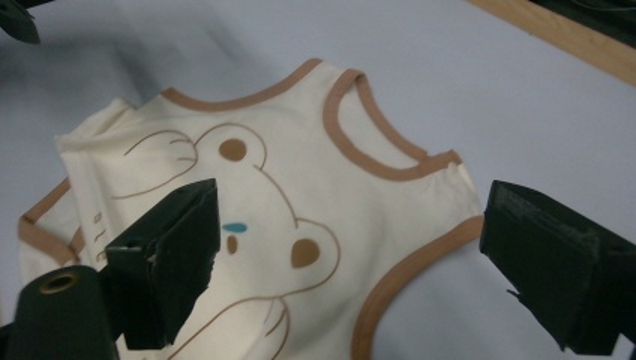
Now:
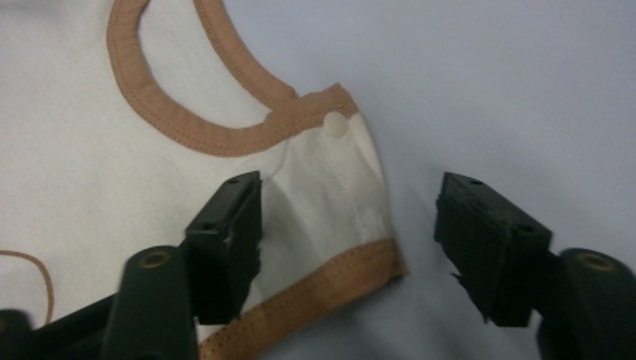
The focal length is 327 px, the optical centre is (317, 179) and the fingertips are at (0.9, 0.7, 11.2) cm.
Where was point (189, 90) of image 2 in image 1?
[372, 150]
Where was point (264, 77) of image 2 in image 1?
[409, 146]
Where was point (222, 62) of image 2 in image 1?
[385, 137]
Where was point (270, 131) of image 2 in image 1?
[420, 170]
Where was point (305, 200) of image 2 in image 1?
[444, 200]
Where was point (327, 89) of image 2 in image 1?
[447, 151]
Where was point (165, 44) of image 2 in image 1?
[354, 127]
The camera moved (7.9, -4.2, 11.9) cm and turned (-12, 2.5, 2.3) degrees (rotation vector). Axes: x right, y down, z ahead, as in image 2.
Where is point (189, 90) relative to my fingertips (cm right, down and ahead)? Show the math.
Same point in image 1: (372, 150)
Lens distortion: small
Corrected for the turn = (372, 150) rotated by (12, -2.5, -2.3) degrees = (357, 77)
Parallax in x = 357 - 189 = 168 px
Pixels from centre = 357 - 317 = 40 px
Depth = (focal length × move right - pixels from centre × move ahead) / parallax = (327 × 7.9 - 40 × 11.9) / 168 = (2583.3 - 476) / 168 = 2107.3 / 168 = 12.5 cm
Right of the camera = (x - centre x) × depth / focal length = (189 - 317) × 12.5 / 327 = -4.9 cm
Down from the camera = (y - centre y) × depth / focal length = (90 - 179) × 12.5 / 327 = -3.4 cm
Offset = (right, down, depth) - fingertips = (-4.9, -3.4, 12.5) - (0.9, 0.7, 11.2) = (-5.8, -4.1, 1.3) cm
If I closed now, would that point be between the fingertips? no
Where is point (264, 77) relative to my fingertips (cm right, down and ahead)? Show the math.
Same point in image 1: (409, 146)
Lens distortion: small
Corrected for the turn = (409, 146) rotated by (12, -2.5, -2.3) degrees = (395, 71)
Parallax in x = 395 - 264 = 131 px
Pixels from centre = 395 - 317 = 78 px
Depth = (focal length × move right - pixels from centre × move ahead) / parallax = (327 × 7.9 - 78 × 11.9) / 131 = (2583.3 - 928.2) / 131 = 1655.1 / 131 = 12.6 cm
Right of the camera = (x - centre x) × depth / focal length = (264 - 317) × 12.6 / 327 = -2.0 cm
Down from the camera = (y - centre y) × depth / focal length = (77 - 179) × 12.6 / 327 = -3.9 cm
Offset = (right, down, depth) - fingertips = (-2.0, -3.9, 12.6) - (0.9, 0.7, 11.2) = (-2.9, -4.6, 1.4) cm
If I closed now, would that point be between the fingertips? no
